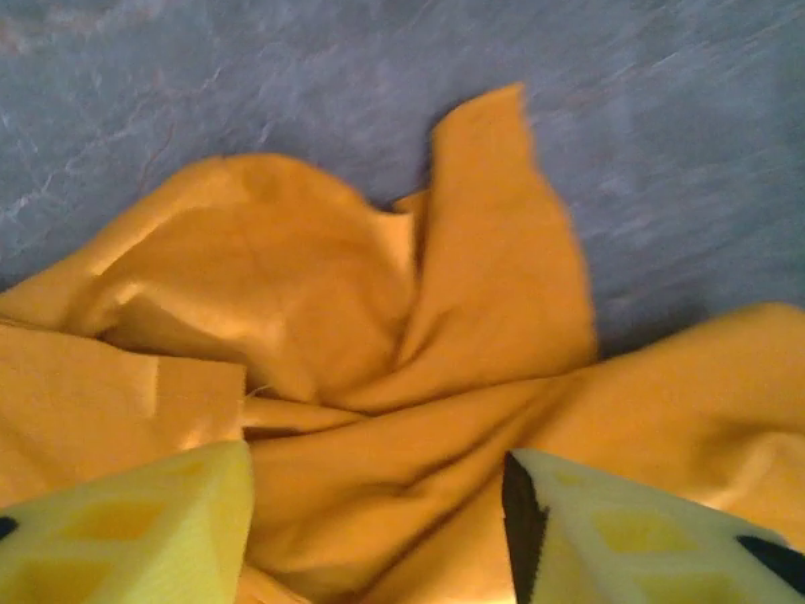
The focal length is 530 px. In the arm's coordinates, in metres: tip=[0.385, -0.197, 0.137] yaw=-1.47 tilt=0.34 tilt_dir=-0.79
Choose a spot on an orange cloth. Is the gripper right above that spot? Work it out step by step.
Orange cloth: at (416, 342)
Spot straight below the gripper: (302, 315)
Gap right in the image ≈ 0.045 m
Gap up in the image ≈ -0.018 m
Image right, in the arm's axes = (cos(yaw), sin(yaw)) = (cos(-1.47), sin(-1.47)) = (0.101, -0.995)
Image up, in the arm's axes = (-sin(yaw), cos(yaw)) = (0.995, 0.101)
Move = gap right × image right + gap up × image up = 0.045 × (0.101, -0.995) + (-0.018) × (0.995, 0.101) = (-0.013, -0.047) m
Goal = tip + move = (0.385, -0.197) + (-0.013, -0.047) = (0.372, -0.244) m
Distance to move = √((-0.013)² + (-0.047)²) = 0.049 m
Lined up (within 0.02 m)? 0.049 ≥ 0.02, so no
